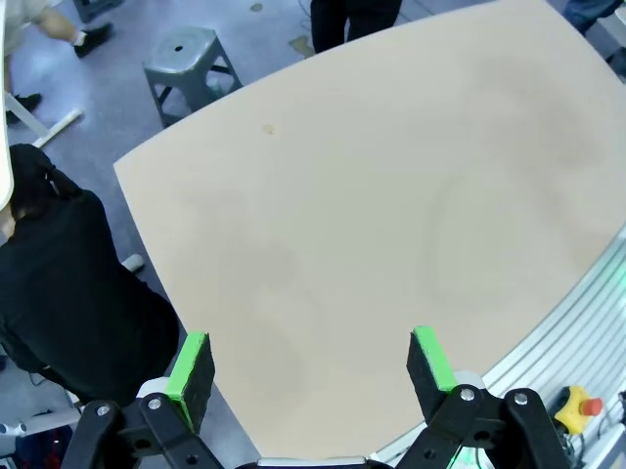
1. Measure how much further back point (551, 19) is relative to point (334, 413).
Roughly 25.3 cm
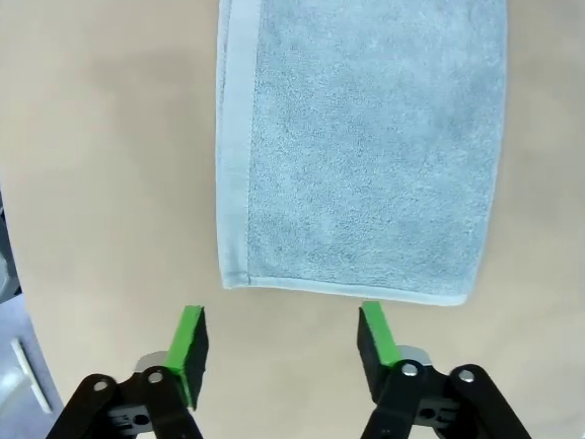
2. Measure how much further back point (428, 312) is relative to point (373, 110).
Roughly 3.4 cm
